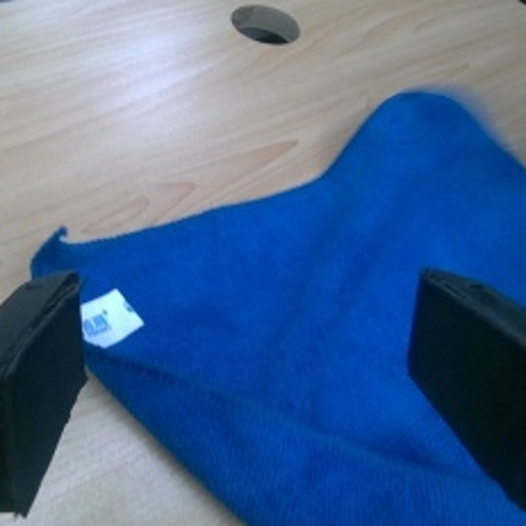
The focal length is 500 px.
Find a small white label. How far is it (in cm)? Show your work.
Position in the image: (112, 319)
Opposite edges: (98, 298), (118, 339)
Size in the image = √((118 - 98)² + (339 - 298)²) = 46 px
Real size ≈ 1.9 cm
Distance from the camera = focal length × real size / size in the image = 500 × 1.9 / 46 = 20.7 cm
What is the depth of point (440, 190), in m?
0.270
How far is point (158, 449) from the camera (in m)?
0.176
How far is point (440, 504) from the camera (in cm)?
17.5
